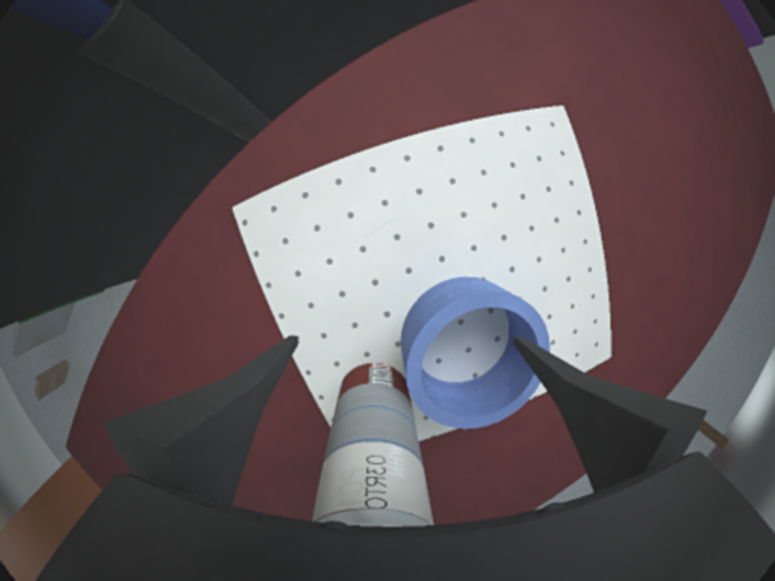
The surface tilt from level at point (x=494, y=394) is 90 deg.
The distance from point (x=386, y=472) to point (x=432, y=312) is 8.9 cm.
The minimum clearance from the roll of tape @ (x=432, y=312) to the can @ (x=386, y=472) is 0.5 cm.
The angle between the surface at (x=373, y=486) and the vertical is 0 deg.
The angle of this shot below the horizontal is 77 deg.
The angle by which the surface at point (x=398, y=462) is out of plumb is 0 deg.
